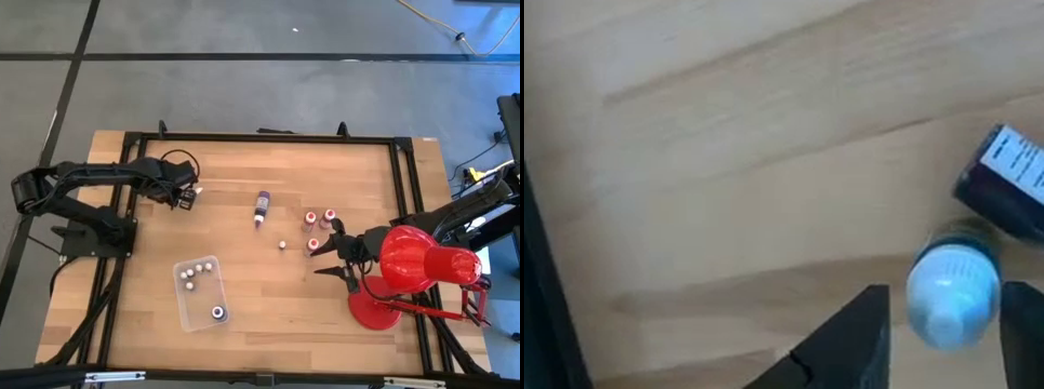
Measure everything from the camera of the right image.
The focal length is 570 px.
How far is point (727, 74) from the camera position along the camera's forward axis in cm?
14.7

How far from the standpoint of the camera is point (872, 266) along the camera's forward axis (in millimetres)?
139

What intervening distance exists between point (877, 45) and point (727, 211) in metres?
0.057

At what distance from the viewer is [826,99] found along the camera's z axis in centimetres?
13.9

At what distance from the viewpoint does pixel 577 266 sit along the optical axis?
16.9cm

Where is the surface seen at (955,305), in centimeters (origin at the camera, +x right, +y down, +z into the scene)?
(2.8, 1.8, 9.1)

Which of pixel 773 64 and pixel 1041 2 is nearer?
pixel 1041 2

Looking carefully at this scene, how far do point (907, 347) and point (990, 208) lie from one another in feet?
0.150

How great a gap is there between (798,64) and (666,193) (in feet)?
0.161

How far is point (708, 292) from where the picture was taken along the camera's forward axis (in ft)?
0.511

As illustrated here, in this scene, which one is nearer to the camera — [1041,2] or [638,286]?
[1041,2]

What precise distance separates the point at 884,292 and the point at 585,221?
0.100m

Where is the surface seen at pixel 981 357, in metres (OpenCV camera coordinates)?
(0.048, 0.040, 0.132)

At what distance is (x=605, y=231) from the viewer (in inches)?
6.48

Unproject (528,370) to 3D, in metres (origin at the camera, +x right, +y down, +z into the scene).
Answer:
(-0.064, 0.045, 0.156)

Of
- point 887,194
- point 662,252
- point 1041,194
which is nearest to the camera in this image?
point 1041,194

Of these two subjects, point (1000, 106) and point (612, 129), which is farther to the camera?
point (612, 129)

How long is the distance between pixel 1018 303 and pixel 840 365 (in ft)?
0.119

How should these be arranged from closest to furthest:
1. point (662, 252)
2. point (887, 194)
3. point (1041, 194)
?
point (1041, 194), point (887, 194), point (662, 252)

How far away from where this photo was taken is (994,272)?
0.101m

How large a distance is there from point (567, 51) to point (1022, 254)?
0.420 feet

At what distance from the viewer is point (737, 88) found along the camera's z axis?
0.480 feet

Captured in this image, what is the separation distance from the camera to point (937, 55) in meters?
0.128
